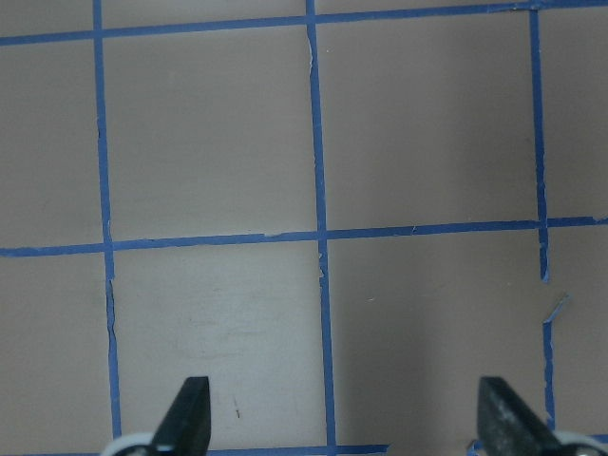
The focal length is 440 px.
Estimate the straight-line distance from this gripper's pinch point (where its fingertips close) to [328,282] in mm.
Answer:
329

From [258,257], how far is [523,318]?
29.9 cm

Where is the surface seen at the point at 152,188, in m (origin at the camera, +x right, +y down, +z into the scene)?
(-0.173, -0.046, 0.494)

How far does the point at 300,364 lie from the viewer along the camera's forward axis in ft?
1.609

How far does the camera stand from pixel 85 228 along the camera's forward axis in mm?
496

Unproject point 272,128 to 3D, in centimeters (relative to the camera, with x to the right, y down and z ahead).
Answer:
(-3.8, -11.3, 49.0)

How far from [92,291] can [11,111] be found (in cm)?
22.4

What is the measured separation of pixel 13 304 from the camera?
498 millimetres

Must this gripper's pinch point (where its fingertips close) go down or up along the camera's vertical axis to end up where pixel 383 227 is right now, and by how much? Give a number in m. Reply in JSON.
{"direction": "up", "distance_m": 0.060}

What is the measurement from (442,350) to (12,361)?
1.588 feet

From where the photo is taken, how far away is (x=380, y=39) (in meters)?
0.487

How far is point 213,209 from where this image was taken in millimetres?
492

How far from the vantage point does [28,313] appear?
0.498 m

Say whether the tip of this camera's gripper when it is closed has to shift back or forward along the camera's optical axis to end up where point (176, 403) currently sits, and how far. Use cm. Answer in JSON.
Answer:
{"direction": "back", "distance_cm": 3.3}

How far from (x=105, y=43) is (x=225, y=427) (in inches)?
17.78

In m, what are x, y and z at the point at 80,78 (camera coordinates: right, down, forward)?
(-0.255, -0.171, 0.496)

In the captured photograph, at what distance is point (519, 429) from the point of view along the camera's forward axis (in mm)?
116

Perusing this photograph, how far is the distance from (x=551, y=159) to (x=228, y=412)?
17.88 inches

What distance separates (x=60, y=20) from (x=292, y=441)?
0.541 meters

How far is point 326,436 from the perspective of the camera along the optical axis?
0.490 m

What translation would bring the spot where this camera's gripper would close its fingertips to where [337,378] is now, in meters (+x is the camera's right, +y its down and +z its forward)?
(0.022, 0.108, 0.329)

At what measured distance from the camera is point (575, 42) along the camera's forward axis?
0.481 metres
